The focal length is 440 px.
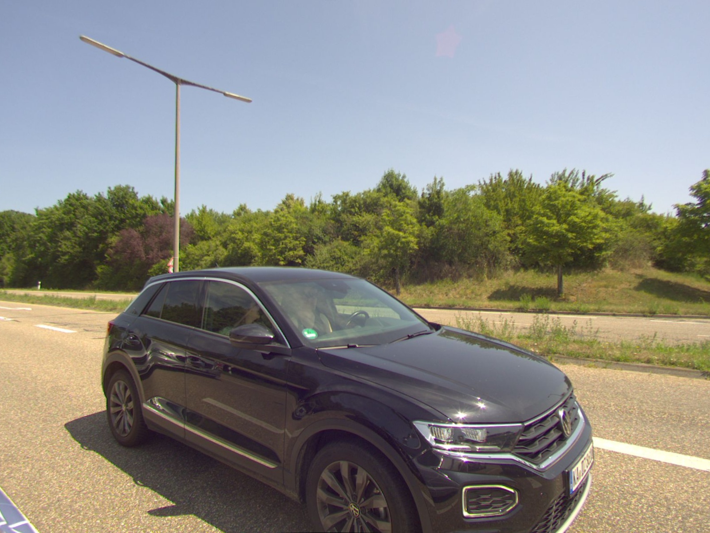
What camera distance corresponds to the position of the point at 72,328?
12.6 metres

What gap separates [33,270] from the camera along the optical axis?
71.4 meters

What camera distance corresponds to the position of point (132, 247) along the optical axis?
147ft

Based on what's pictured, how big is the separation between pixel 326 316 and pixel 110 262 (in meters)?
58.3

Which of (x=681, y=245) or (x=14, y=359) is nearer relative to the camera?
(x=14, y=359)

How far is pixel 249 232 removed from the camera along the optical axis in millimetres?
38576

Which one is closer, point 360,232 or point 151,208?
point 360,232

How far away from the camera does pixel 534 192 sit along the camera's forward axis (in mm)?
32503

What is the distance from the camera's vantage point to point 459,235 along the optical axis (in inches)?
1225

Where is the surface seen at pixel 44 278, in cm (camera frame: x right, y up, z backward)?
(-4763, -183, -6570)

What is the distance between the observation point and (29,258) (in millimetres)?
62835

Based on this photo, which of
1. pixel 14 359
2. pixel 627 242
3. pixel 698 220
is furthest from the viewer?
pixel 627 242

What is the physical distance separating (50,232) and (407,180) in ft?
163

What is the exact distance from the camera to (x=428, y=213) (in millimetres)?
32472

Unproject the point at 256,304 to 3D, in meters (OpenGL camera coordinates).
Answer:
(-0.77, -0.29, -3.43)

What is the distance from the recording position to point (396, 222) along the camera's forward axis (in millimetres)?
29075

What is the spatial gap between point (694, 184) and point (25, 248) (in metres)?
84.8

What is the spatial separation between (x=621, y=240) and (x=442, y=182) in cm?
1307

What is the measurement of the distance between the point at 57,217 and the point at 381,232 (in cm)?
4870

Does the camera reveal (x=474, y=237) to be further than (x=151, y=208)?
No

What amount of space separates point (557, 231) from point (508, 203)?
8.10m

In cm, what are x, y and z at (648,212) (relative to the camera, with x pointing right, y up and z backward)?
(2592, 468, -4059)

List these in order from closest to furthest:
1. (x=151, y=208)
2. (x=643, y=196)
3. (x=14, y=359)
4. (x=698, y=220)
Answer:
(x=14, y=359) < (x=698, y=220) < (x=643, y=196) < (x=151, y=208)
